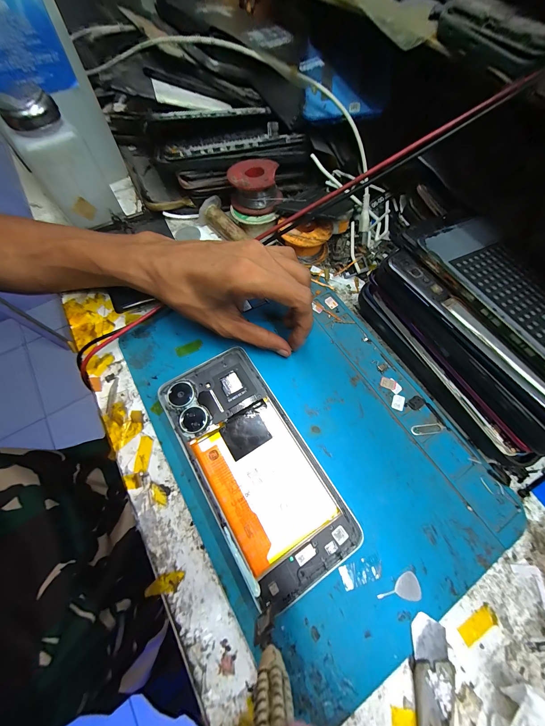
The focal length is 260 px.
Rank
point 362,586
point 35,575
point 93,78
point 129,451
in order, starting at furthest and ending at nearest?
1. point 93,78
2. point 35,575
3. point 129,451
4. point 362,586

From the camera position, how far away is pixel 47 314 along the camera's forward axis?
51.83 inches

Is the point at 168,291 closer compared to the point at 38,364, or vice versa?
the point at 168,291

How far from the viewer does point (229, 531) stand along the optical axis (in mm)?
166

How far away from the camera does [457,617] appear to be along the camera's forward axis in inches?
6.27

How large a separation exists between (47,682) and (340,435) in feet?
0.978

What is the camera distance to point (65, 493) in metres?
0.270

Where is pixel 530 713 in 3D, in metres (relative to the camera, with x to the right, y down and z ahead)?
(0.127, 0.172, 0.128)

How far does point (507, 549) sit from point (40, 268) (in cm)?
41.0

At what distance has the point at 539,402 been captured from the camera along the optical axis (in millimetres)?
140

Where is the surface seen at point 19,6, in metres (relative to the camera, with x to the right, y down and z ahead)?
(-0.197, -0.278, 0.202)

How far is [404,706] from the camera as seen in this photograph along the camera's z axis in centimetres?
14.3

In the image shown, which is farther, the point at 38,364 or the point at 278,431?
the point at 38,364

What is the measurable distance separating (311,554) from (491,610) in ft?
0.382

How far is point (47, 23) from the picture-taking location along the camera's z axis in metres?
0.231

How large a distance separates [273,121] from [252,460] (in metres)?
0.319

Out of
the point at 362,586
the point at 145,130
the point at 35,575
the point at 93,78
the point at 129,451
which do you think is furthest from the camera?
the point at 93,78

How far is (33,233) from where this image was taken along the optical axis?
0.714 ft

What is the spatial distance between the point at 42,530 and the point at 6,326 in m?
1.523

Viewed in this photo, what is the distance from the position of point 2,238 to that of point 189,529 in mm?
281

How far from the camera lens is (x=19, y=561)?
21.3 centimetres

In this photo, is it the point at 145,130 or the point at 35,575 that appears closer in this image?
the point at 35,575

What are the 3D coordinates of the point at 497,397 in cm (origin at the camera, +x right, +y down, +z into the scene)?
(13.7, 2.1, 15.8)
